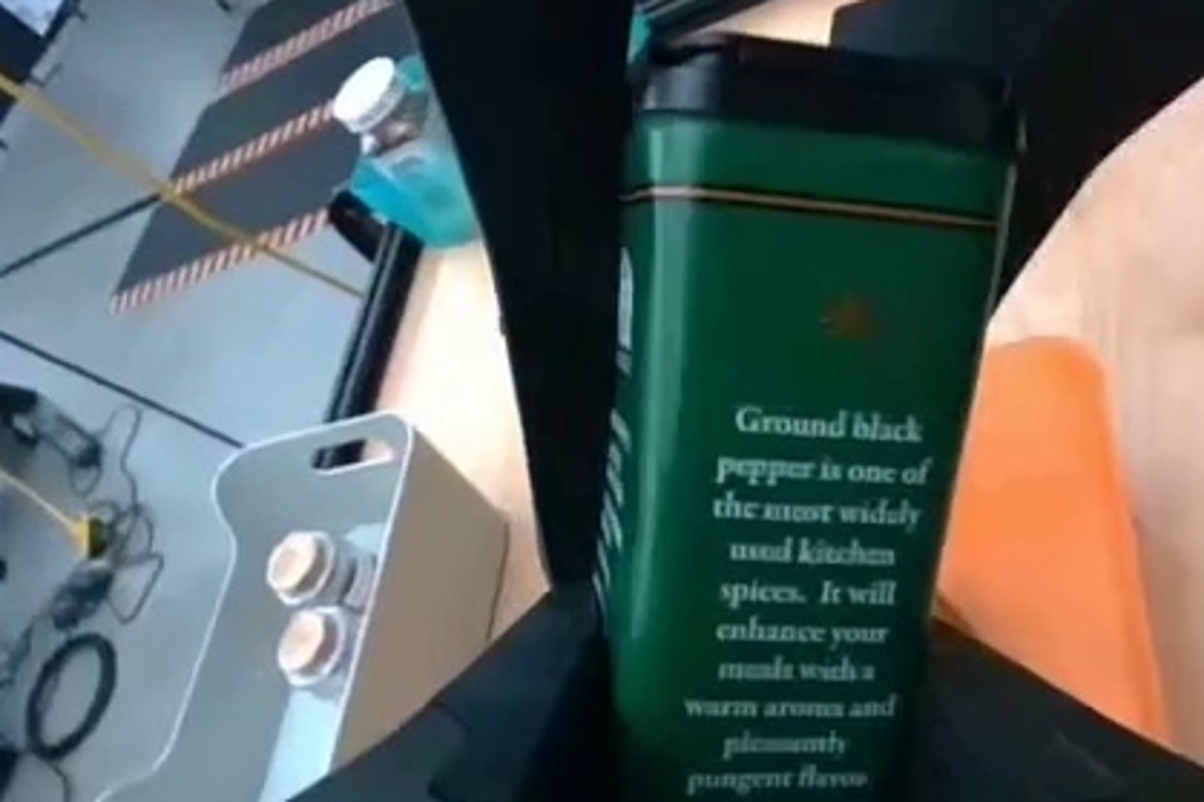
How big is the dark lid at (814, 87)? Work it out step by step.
Physical size ≈ 2.7 cm
Opposite edges: (652, 68), (1014, 112)
Apparent size = sqrt((1014 - 652)^2 + (112 - 68)^2) = 365 px
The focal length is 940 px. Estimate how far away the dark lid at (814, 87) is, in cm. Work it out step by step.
Depth = focal length * physical size / apparent size = 940 * 2.7 / 365 = 7.0 cm
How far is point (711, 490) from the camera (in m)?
0.073
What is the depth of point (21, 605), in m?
2.461
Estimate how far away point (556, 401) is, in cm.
8.7
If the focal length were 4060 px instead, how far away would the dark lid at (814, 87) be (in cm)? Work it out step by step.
Depth = focal length * physical size / apparent size = 4060 * 2.7 / 365 = 30.0 cm
